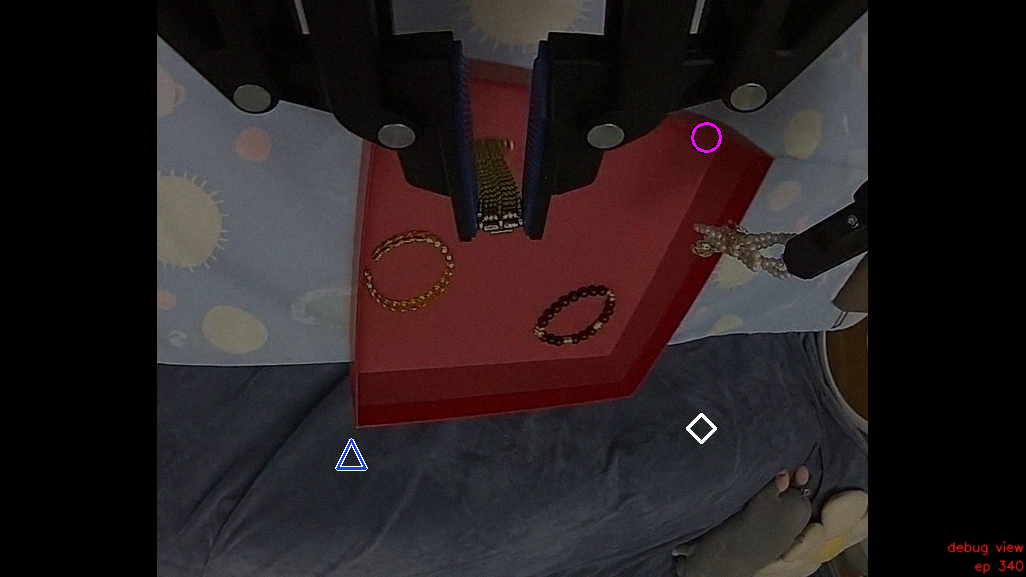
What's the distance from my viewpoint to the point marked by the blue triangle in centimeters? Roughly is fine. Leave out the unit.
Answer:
65
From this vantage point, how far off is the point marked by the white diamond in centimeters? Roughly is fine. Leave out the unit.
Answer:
89
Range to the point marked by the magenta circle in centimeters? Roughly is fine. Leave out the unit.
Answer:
30
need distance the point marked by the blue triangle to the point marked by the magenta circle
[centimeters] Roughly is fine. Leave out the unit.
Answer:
63
